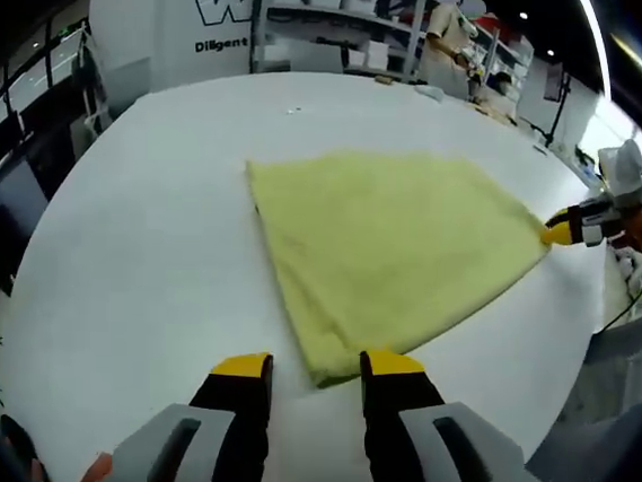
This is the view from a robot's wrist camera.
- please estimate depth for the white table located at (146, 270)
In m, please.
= 0.152
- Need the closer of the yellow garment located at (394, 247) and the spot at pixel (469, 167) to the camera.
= yellow garment located at (394, 247)
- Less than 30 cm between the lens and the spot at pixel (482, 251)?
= yes
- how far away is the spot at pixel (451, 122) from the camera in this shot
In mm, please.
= 565
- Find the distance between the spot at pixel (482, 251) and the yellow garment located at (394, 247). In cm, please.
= 9.9
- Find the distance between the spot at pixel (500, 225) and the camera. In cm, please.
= 23.6
